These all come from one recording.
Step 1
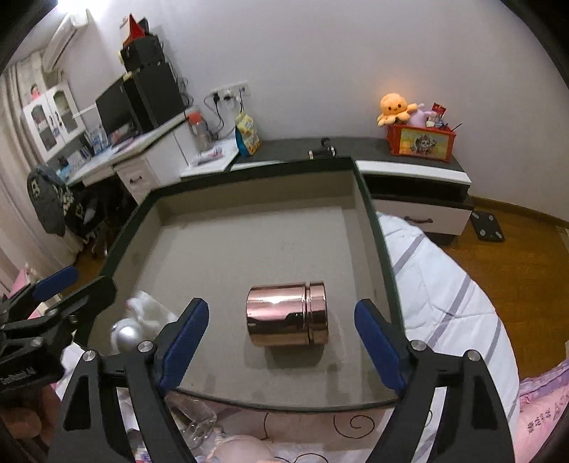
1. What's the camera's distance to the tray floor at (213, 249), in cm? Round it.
24 cm
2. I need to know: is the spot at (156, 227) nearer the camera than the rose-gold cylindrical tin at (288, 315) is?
No
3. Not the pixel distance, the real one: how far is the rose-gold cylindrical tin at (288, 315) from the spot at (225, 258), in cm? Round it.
12 cm
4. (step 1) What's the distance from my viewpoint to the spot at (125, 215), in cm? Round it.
154 cm
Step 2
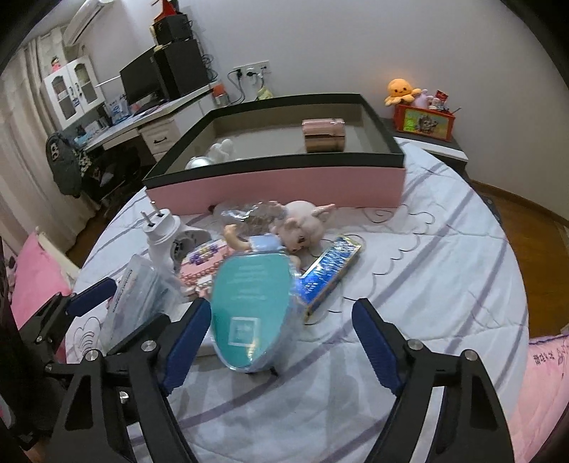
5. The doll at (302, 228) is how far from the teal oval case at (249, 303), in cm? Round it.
7 cm
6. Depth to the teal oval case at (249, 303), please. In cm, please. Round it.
11 cm
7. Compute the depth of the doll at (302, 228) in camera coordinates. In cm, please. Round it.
16 cm
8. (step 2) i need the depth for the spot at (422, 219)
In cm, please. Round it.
18 cm
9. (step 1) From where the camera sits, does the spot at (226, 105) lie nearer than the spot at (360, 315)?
No
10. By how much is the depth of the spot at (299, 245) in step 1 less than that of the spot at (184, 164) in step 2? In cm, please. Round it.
6 cm
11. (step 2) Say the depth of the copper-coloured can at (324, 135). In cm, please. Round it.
24 cm
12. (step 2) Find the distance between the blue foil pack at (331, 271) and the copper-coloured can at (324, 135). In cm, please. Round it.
17 cm
